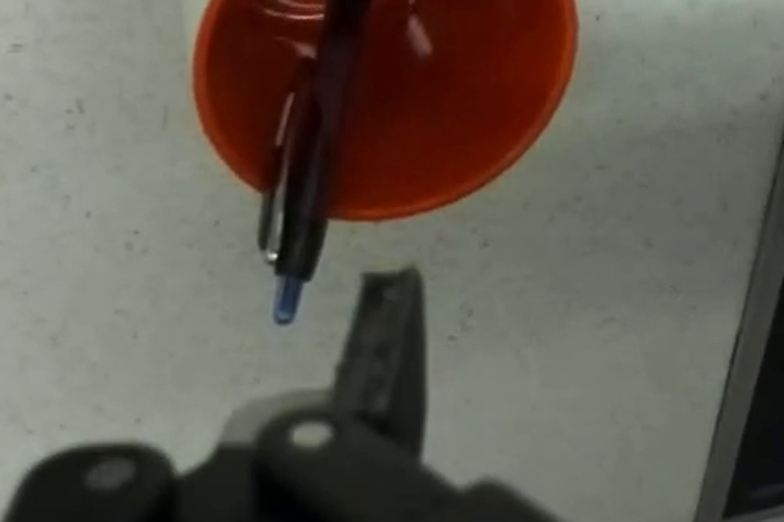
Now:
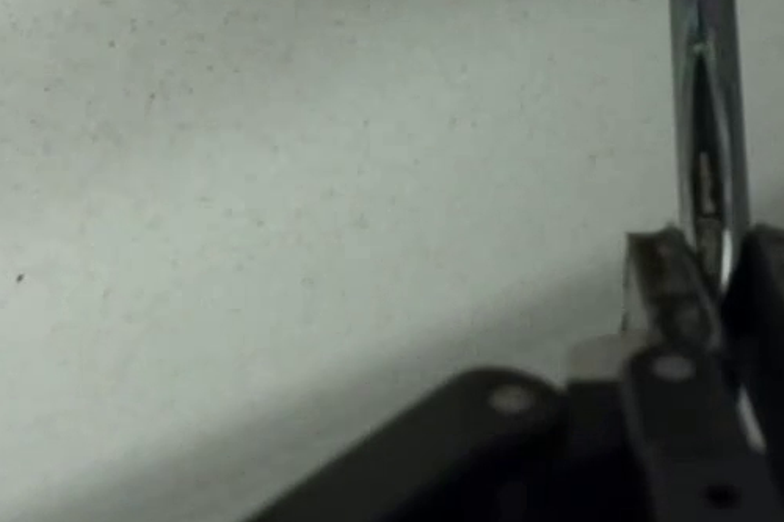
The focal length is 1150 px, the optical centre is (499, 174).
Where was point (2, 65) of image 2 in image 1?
out of view
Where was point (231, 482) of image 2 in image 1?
out of view
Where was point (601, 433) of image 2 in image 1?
on the gripper
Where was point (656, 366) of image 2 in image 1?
on the gripper
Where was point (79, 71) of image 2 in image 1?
out of view
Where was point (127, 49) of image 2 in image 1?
out of view
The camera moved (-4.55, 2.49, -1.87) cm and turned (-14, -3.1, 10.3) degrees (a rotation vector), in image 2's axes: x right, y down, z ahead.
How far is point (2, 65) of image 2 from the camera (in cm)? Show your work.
Match in image 1: out of view, so can't triangulate
Depth by eye ≈ 36.8 cm
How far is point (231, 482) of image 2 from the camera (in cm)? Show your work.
Match in image 1: out of view, so can't triangulate
Depth by eye ≈ 58.4 cm
